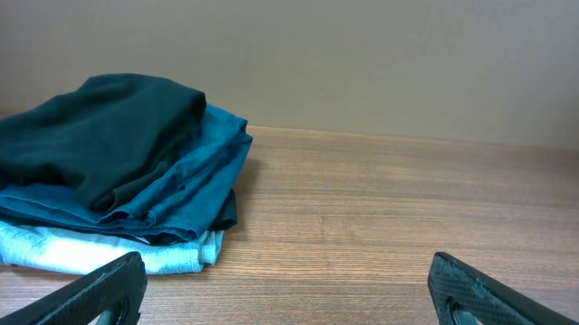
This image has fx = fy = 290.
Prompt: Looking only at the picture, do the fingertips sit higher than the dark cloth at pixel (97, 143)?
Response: No.

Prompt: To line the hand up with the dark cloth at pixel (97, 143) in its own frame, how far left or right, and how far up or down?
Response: It's 19.9 cm left and 4.1 cm down.

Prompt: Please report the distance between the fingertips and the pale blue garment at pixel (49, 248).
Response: Approximately 29.0 cm.

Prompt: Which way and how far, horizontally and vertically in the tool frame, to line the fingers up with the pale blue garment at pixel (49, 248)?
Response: Shift 22.5 cm left and 12.0 cm down.

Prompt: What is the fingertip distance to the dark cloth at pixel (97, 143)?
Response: Estimated at 29.1 cm.

